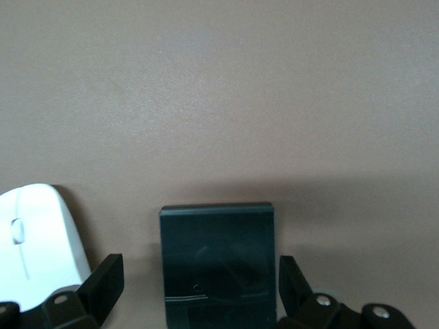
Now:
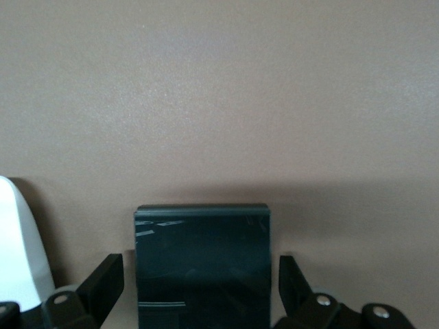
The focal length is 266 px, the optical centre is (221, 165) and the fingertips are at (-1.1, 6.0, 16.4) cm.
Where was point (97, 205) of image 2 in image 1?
[125, 206]
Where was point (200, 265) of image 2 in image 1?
[215, 259]
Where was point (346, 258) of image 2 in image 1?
[344, 248]
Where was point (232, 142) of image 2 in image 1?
[240, 143]
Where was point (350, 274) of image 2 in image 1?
[348, 263]
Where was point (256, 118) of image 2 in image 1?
[260, 119]
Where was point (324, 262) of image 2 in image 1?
[324, 252]
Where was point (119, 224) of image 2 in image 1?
[145, 222]
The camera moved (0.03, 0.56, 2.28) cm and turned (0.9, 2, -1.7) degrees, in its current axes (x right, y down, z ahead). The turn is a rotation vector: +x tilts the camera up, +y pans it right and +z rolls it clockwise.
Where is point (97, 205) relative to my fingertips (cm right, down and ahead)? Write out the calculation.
Match in image 1: (125, 206)
Lens distortion: small
Corrected for the turn = (125, 206) rotated by (-0.9, -2, 1.7) degrees = (113, 208)
Disparity in x = 113 - 97 = 16 px
Pixels from centre = 113 - 221 = -108 px
Depth = (focal length · move right - pixels from centre · move ahead) / disparity = (266 · 0.03 - (-108) · 2.28) / 16 = (7.98 - (-246.24)) / 16 = 254.22 / 16 = 15.9 cm
Right of the camera = (x - centre x) · depth / focal length = (97 - 221) · 15.9 / 266 = -7.4 cm
Down from the camera = (y - centre y) · depth / focal length = (205 - 165) · 15.9 / 266 = 2.4 cm
From the fingertips = (right, down, depth) - fingertips = (-7.4, 2.4, 15.9) - (-1.1, 6.0, 16.4) = (-6.3, -3.6, -0.5) cm
Between the fingers? no
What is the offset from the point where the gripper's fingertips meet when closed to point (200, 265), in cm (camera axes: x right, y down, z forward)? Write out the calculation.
Match in image 1: (215, 259)
Lens distortion: small
Corrected for the turn = (215, 259) rotated by (-0.9, -2, 1.7) degrees = (203, 264)
Disparity in x = 203 - 200 = 3 px, too small to triangulate
Depth by eye ≈ 13.9 cm
Right of the camera = (x - centre x) · depth / focal length = (200 - 221) · 13.9 / 266 = -1.1 cm
Down from the camera = (y - centre y) · depth / focal length = (265 - 165) · 13.9 / 266 = 5.2 cm
From the fingertips = (right, down, depth) - fingertips = (-1.1, 5.2, 13.9) - (-1.1, 6.0, 16.4) = (0.0, -0.8, -2.5) cm
Between the fingers? maybe
